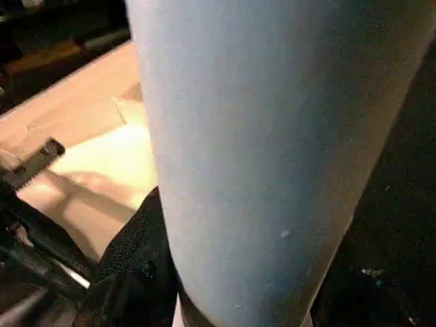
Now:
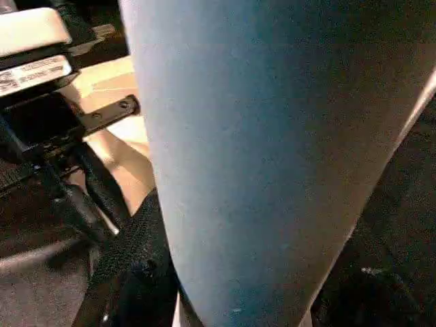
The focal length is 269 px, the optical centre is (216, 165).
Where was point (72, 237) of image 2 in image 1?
[42, 286]
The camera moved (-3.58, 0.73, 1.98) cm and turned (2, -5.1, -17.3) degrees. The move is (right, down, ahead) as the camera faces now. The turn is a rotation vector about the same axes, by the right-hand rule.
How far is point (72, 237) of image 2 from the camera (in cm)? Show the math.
In image 1: (42, 286)
Lens distortion: small
Without the rotation = (42, 286) rotated by (-2, 5.1, 17.3) degrees = (44, 238)
Disparity in x = 44 - 72 = -28 px
Pixels from centre = 44 - 216 = -172 px
Depth = (focal length * move right - pixels from centre * move ahead) / disparity = (269 * (-3.58) - (-172) * 1.98) / (-28) = (-963.02 - (-340.56)) / (-28) = -622.46 / (-28) = 22.2 cm
